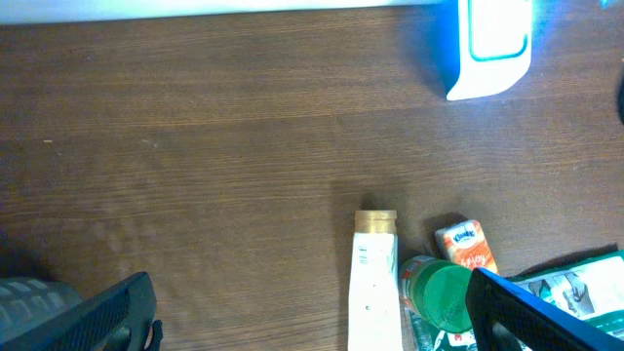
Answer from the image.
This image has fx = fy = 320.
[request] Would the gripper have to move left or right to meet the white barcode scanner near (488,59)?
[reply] Pretty sure it's right.
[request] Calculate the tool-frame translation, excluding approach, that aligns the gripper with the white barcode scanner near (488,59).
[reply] It's 20.5 cm right and 3.3 cm up in the gripper's frame.
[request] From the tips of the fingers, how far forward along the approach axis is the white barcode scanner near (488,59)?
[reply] About 31.8 cm.
